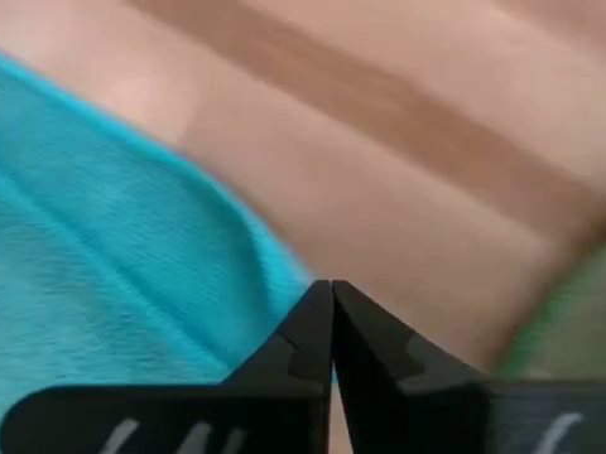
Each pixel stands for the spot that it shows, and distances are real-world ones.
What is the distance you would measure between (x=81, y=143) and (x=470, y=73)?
11.6cm

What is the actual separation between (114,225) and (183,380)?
0.177 feet

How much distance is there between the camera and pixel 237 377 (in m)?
0.059

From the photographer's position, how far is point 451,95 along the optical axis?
4.31 inches

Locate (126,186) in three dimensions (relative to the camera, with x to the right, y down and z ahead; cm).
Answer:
(-5.5, -1.3, 12.7)

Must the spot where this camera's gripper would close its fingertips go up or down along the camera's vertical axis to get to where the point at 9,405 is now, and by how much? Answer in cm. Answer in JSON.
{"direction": "down", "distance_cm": 4.5}

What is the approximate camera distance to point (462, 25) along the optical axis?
107 millimetres

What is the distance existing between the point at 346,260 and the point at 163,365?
0.222 ft

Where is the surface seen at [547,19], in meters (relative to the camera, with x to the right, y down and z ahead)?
(0.062, -0.052, 0.104)

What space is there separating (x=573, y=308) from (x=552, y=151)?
0.040 m

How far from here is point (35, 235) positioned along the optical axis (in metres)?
0.133

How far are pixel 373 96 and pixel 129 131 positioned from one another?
2.88 inches

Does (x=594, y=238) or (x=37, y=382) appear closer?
(x=594, y=238)

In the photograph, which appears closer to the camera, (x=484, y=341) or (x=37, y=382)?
(x=484, y=341)

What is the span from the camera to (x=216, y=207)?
122mm

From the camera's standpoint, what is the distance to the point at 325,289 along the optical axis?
99 millimetres

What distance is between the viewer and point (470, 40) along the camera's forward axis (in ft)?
0.351

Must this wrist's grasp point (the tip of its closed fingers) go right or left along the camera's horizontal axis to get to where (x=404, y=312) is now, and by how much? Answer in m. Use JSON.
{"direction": "right", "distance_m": 0.021}

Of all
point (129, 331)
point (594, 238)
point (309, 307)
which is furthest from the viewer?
point (129, 331)

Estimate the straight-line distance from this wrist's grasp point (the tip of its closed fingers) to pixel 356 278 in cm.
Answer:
1.3

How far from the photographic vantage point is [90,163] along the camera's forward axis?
0.416 ft

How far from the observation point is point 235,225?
0.399ft

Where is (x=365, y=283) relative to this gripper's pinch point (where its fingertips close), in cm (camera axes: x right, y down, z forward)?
(1.0, -0.3, 1.0)

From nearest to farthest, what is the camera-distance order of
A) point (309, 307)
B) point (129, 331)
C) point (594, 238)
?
point (309, 307) → point (594, 238) → point (129, 331)

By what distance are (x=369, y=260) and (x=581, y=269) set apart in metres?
0.054

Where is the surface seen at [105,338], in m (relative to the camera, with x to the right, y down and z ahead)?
(-0.065, 0.037, 0.133)

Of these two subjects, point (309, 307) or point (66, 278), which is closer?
point (309, 307)
